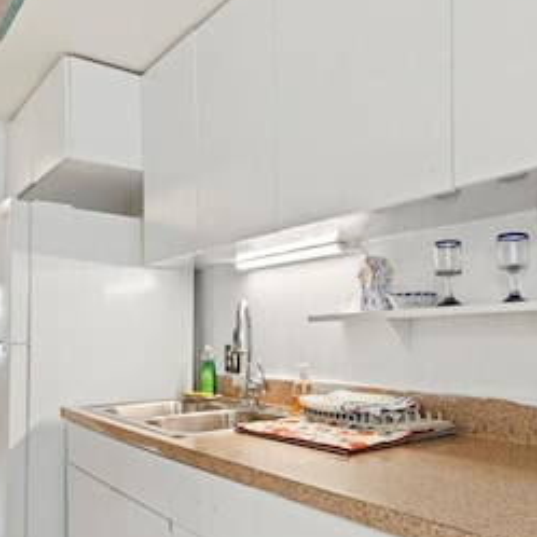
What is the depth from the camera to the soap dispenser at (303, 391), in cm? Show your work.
Opposite edges: (307, 363), (296, 413)
Real size across the view ≈ 17.6 cm
Size in pixels = √((307 − 296)² + (413 − 363)²) = 51 px
Focal length ≈ 600 px
Depth = focal length × real size / size in pixels = 600 × 17.6 / 51 = 207.1 cm
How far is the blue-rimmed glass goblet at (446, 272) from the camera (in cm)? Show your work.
Opposite edges: (447, 238), (449, 306)
Real size across the view ≈ 17.1 cm
Size in pixels = √((449 − 447)² + (306 − 238)²) = 68 px
Depth = focal length × real size / size in pixels = 600 × 17.1 / 68 = 150.9 cm
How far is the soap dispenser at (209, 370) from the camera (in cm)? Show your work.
Opposite edges: (207, 344), (207, 395)
Real size across the view ≈ 20.6 cm
Size in pixels = 395 − 344 = 51 px
Depth = focal length × real size / size in pixels = 600 × 20.6 / 51 = 242.4 cm
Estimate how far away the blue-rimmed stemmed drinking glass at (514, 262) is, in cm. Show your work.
Opposite edges: (512, 231), (512, 302)
Real size across the view ≈ 16.4 cm
Size in pixels = 302 − 231 = 71 px
Depth = focal length × real size / size in pixels = 600 × 16.4 / 71 = 138.6 cm
